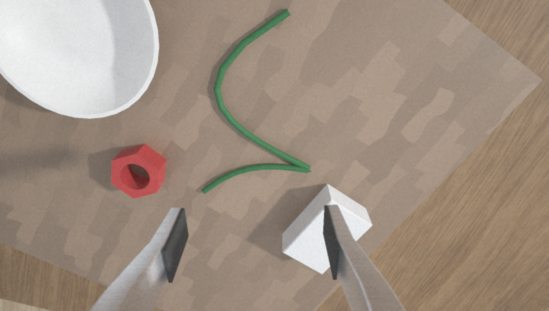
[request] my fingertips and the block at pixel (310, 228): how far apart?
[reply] 14.1 cm
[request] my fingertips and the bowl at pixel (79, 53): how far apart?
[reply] 19.8 cm
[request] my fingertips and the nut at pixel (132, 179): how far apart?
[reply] 17.7 cm
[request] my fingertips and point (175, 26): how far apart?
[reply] 16.6 cm
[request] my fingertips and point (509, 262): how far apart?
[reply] 31.8 cm
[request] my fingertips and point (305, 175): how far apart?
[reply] 14.6 cm
